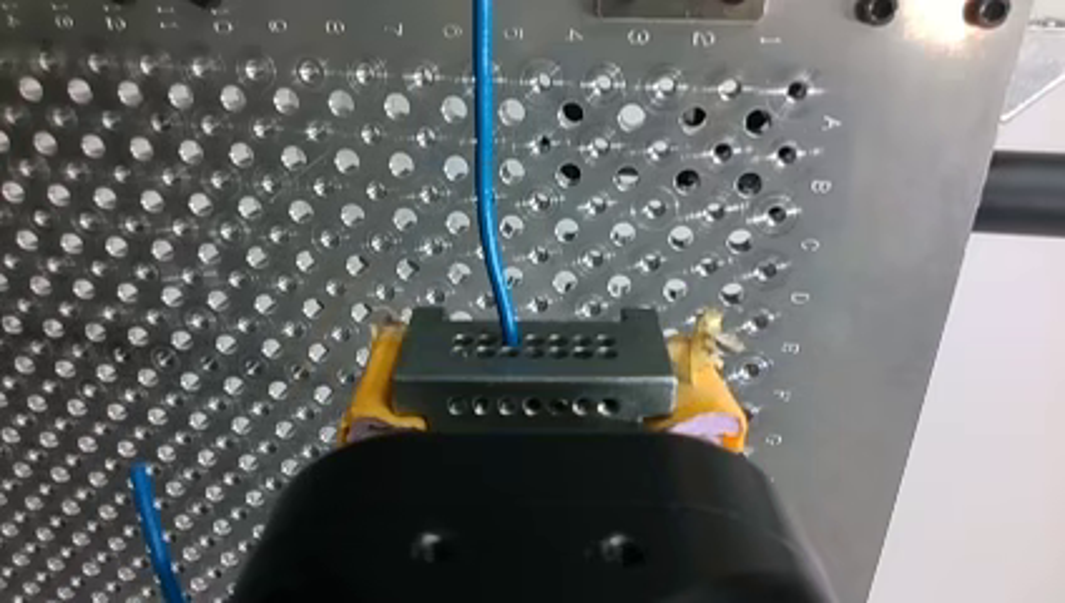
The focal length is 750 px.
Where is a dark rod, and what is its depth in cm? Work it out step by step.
Position in the image: (1023, 207)
Edges: (1019, 231), (1023, 154)
Apparent size = sqrt((1023 - 1019)^2 + (231 - 154)^2) = 77 px
True size: about 2.8 cm
Distance from the camera = focal length * true size / apparent size = 750 * 2.8 / 77 = 27.3 cm
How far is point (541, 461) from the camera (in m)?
0.08
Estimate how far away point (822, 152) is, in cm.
24.4
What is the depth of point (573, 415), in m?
0.12
